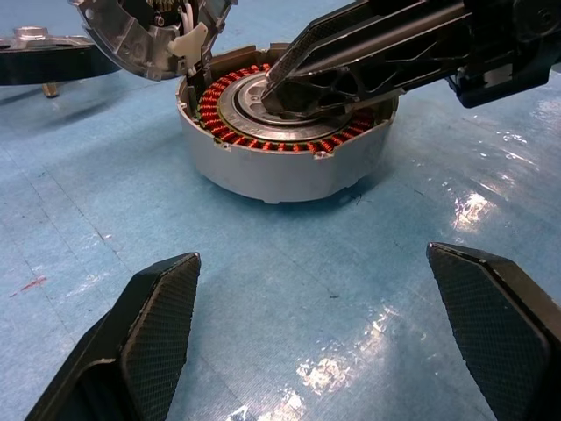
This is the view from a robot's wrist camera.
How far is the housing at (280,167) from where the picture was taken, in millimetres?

118 mm

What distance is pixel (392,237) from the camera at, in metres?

0.133 m

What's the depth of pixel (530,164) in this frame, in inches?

6.7 in

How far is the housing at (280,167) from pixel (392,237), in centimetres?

5.2 cm

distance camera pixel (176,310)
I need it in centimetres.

8.8 cm

